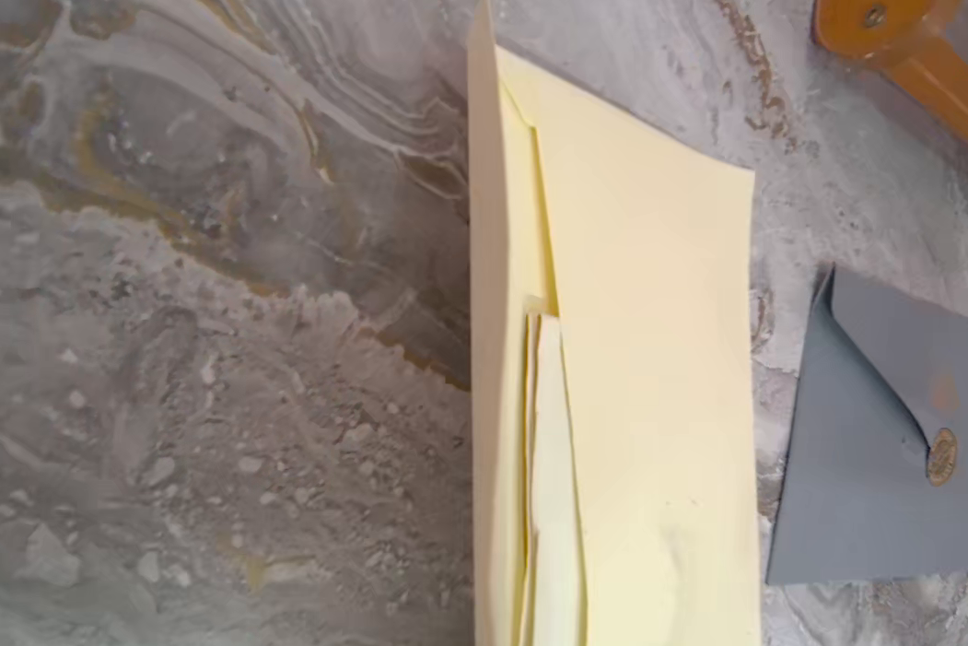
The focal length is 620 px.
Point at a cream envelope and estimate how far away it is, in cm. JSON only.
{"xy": [606, 220], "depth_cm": 16.2}
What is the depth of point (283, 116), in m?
0.121
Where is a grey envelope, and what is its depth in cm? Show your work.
Pixel: (907, 374)
Opposite edges: (889, 577), (934, 306)
Size in the image = √((934 − 889)² + (577 − 306)²) = 275 px
Actual size ≈ 11.2 cm
Depth = focal length × actual size / size in the image = 620 × 11.2 / 275 = 25.3 cm
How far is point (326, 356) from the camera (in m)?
0.130
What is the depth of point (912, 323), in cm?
25.9
